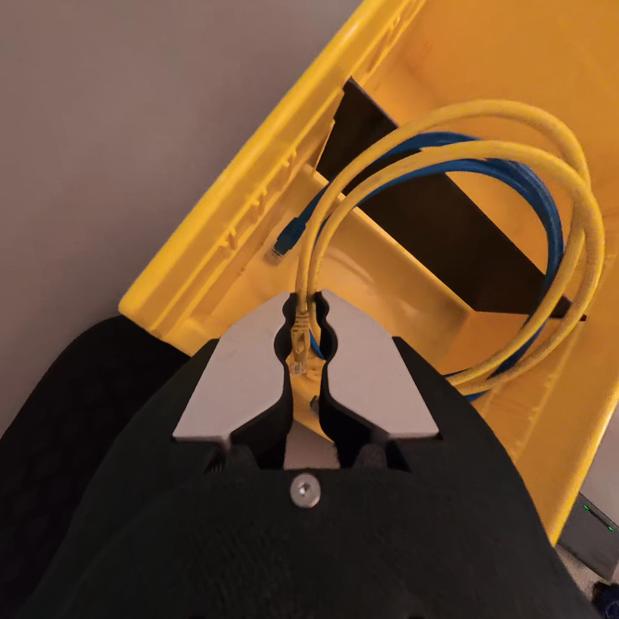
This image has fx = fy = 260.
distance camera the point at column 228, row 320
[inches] 7.2 inches
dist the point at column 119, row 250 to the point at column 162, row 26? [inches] 6.0 inches
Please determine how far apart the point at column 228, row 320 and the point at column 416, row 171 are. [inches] 5.6 inches
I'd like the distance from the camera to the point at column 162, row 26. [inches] 6.8 inches
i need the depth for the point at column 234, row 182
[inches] 3.5 inches
